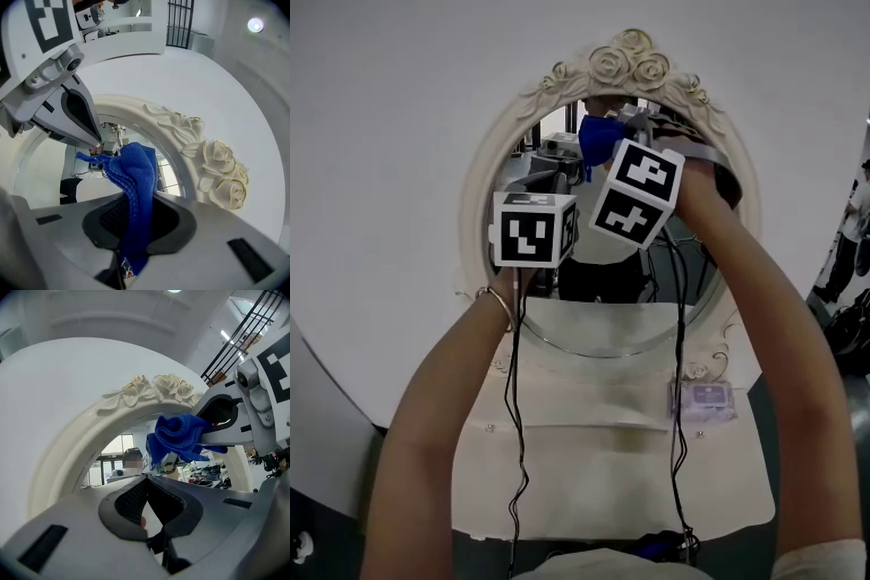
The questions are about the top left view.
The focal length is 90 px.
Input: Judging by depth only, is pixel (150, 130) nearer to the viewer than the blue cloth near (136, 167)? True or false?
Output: false
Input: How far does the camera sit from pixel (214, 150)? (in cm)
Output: 9.0 cm, roughly.
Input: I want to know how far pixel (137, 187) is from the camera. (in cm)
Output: About 8.5 cm.
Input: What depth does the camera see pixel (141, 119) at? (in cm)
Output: Estimated at 15.7 cm.
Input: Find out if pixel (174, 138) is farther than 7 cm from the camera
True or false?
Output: true
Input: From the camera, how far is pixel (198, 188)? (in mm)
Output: About 90 mm from the camera.
